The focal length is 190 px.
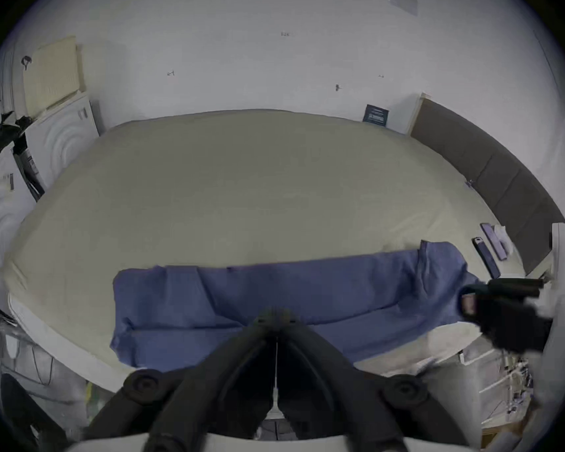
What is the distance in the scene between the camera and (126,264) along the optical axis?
9.76 inches

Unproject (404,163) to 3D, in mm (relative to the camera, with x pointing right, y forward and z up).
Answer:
(486, 619, 253)

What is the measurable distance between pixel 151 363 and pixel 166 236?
0.712 ft

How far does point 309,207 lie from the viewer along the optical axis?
378mm

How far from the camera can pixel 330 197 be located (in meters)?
0.409

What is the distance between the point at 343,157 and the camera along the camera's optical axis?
56.4cm

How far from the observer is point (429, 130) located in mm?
812

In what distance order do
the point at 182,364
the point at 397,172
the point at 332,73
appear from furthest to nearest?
the point at 332,73 > the point at 397,172 > the point at 182,364

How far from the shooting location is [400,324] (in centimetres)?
20.8

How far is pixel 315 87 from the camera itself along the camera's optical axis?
0.887 metres

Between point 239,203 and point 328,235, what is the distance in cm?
18.4

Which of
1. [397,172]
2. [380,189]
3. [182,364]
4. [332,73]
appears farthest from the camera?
[332,73]

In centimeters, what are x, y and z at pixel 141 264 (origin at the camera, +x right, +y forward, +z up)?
(-23.8, 25.3, -6.2)

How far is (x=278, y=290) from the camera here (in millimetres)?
237

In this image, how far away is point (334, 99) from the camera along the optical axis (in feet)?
3.093

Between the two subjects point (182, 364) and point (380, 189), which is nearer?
point (182, 364)

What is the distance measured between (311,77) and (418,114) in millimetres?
743

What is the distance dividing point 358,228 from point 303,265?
15.8 centimetres

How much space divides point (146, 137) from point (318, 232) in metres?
0.829

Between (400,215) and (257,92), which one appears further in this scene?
(257,92)

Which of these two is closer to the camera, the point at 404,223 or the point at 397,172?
the point at 404,223

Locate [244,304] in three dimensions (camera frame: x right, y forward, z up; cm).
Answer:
(-4.8, 22.0, -9.9)

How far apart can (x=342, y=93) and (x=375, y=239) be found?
102.3 cm
